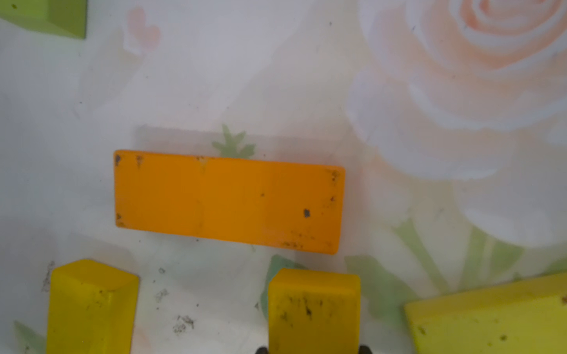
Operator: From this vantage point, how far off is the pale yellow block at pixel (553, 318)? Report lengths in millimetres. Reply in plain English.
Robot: The z-distance from the camera to the pale yellow block at pixel (553, 318) is 71 millimetres.
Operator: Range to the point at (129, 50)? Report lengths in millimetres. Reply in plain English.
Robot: In this image, the depth of the point at (129, 50) is roughly 120 millimetres.
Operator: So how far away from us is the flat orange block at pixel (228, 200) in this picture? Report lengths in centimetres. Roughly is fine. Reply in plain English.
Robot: The estimated depth of the flat orange block at pixel (228, 200) from the camera is 10 centimetres.
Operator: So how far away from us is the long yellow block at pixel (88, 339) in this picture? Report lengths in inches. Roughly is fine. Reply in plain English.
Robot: The depth of the long yellow block at pixel (88, 339) is 5 inches.
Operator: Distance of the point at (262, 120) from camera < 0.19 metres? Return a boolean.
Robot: true
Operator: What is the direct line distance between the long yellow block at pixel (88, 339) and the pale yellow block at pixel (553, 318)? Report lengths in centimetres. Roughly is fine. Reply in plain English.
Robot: From the long yellow block at pixel (88, 339) to the pale yellow block at pixel (553, 318) it is 18 centimetres.
